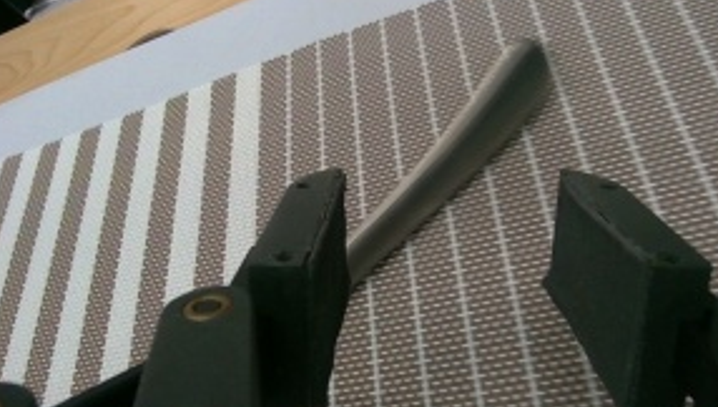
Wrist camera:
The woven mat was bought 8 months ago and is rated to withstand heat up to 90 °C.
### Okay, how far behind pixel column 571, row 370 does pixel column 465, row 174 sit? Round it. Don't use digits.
three centimetres

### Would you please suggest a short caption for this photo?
Metal handle on a striped woven mat

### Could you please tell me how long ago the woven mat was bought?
8 months ago

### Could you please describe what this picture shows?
A smooth metal handle, perhaps of a piece of cutlery, lies on a brown and white striped woven mat, with the dark jaws of a gripper in the foreground.

